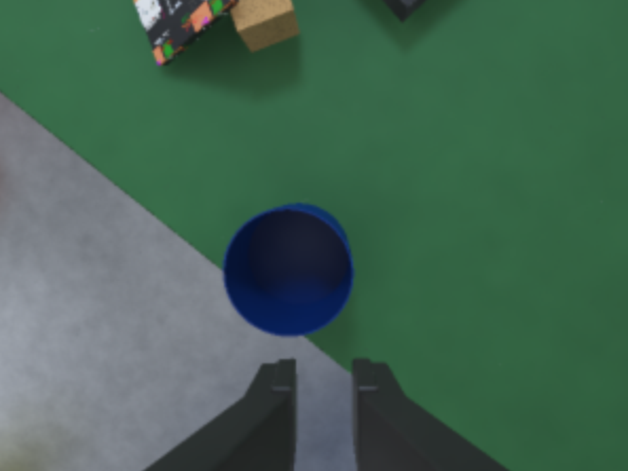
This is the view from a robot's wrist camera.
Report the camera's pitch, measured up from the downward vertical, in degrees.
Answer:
approx. 8°
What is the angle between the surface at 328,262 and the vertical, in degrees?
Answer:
approx. 90°
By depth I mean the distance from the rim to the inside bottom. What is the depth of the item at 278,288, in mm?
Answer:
approx. 58 mm
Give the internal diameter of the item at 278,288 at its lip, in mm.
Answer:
approx. 67 mm
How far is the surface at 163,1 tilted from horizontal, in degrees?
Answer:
approx. 35°
